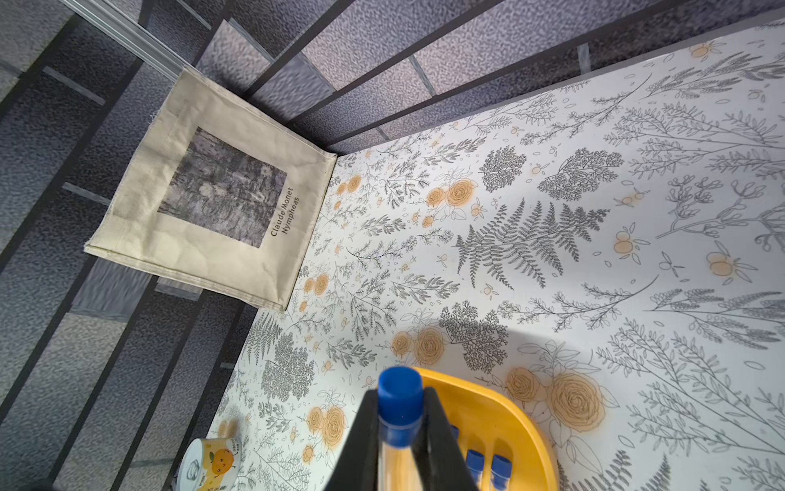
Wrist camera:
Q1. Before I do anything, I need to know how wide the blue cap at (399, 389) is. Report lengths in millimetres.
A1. around 14 millimetres

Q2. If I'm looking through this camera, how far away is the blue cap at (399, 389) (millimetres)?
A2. around 84 millimetres

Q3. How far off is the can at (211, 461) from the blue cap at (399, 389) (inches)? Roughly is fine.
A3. around 21 inches

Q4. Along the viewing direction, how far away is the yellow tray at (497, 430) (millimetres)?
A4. around 245 millimetres

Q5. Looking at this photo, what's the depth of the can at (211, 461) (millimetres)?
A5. around 430 millimetres

